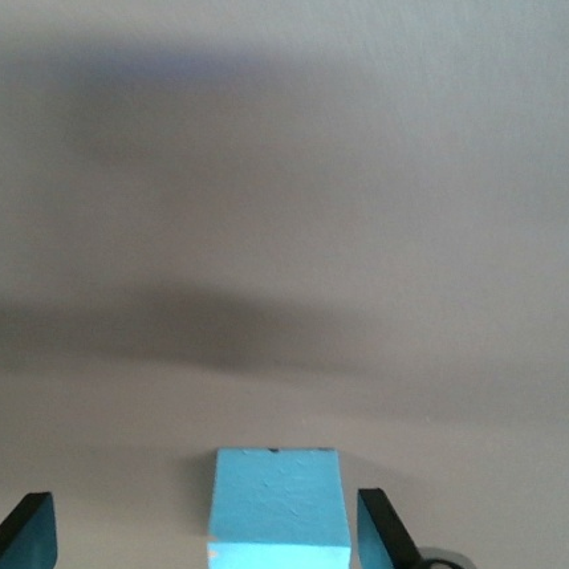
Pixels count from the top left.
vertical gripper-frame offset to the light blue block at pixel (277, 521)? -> 4.4 cm down.
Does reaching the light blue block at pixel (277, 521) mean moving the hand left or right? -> Right.
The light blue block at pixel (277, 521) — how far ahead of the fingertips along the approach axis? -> 6.4 cm.
